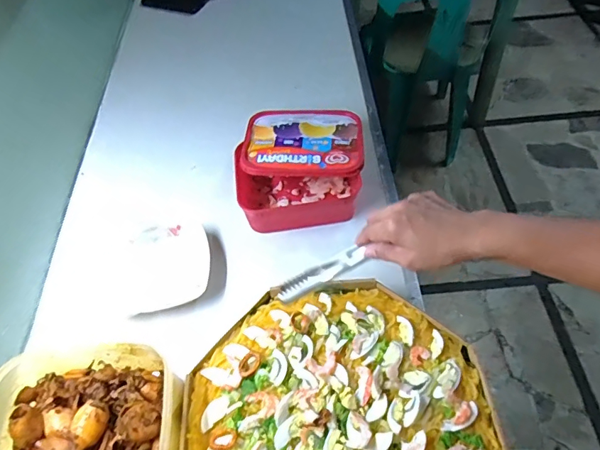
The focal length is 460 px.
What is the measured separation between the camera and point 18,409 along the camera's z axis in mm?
538

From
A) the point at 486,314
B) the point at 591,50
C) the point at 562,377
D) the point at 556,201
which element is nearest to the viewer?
the point at 562,377

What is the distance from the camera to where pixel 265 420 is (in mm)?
528

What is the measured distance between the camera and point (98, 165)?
87.7 cm

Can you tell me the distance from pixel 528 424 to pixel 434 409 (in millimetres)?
860

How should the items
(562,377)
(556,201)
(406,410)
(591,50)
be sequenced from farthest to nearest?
(591,50) → (556,201) → (562,377) → (406,410)

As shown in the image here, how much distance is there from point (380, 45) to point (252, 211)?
108.3 centimetres

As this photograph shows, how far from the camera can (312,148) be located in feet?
2.445

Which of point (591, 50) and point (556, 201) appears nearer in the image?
point (556, 201)

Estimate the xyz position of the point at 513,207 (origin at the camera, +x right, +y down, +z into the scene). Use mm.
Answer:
(754, -62, 1608)

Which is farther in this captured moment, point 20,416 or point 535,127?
point 535,127

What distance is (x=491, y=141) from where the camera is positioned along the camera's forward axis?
179.3 centimetres

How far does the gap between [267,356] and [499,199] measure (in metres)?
1.294

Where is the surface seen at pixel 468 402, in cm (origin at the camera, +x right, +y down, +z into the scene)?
(19.4, 20.5, 52.4)

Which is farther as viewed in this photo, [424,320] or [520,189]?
[520,189]

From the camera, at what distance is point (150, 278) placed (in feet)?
2.280

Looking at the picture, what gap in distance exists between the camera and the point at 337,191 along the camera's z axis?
77.4cm

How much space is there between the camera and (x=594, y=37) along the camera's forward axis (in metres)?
2.122

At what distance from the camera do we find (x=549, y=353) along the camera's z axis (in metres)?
1.296

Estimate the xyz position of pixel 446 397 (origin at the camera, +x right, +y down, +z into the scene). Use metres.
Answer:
(0.171, 0.201, 0.530)

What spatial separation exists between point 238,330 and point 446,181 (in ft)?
3.752

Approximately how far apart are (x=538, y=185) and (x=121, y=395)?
1.557 metres

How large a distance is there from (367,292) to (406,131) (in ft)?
3.925
